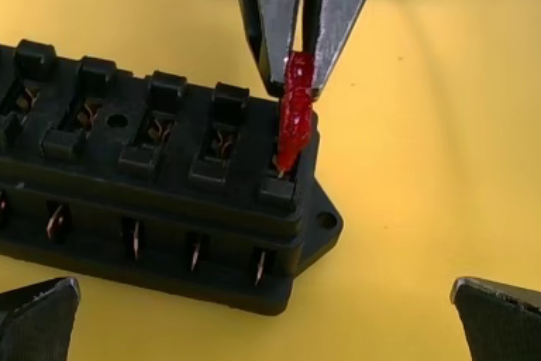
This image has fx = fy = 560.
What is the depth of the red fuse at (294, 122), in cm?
11.5
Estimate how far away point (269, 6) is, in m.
0.109
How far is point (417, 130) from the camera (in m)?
0.170
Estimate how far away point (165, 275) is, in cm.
12.9
